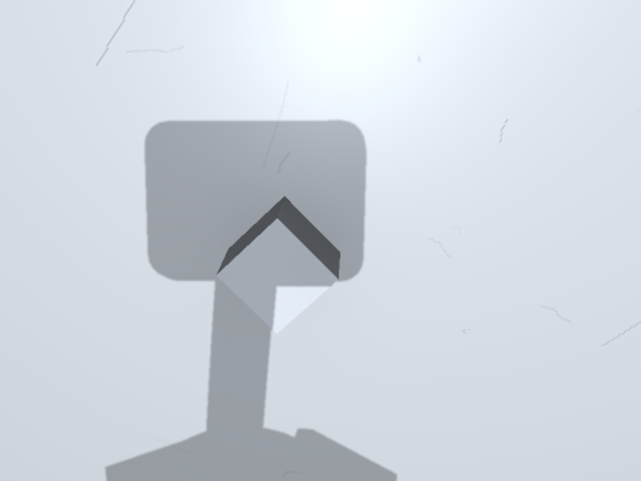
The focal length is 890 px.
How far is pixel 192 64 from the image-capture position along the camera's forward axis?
285 mm

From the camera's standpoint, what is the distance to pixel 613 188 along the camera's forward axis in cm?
29.1

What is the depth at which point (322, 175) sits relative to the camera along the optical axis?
0.294 m

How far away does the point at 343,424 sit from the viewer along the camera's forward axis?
321 mm

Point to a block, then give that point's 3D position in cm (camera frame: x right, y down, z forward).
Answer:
(280, 266), at (-1.2, 0.8, 27.6)

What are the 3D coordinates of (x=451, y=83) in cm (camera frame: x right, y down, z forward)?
(4.1, -5.0, 28.4)

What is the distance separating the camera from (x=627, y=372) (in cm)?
31.0

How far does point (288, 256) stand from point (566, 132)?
9.7 centimetres

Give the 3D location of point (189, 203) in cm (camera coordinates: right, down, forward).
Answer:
(-4.4, -1.2, 29.9)

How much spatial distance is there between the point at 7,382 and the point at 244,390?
3.41 inches

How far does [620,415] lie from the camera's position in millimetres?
315

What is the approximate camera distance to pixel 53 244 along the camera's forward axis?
1.002 ft

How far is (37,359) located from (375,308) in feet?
0.402

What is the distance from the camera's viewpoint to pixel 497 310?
306 millimetres
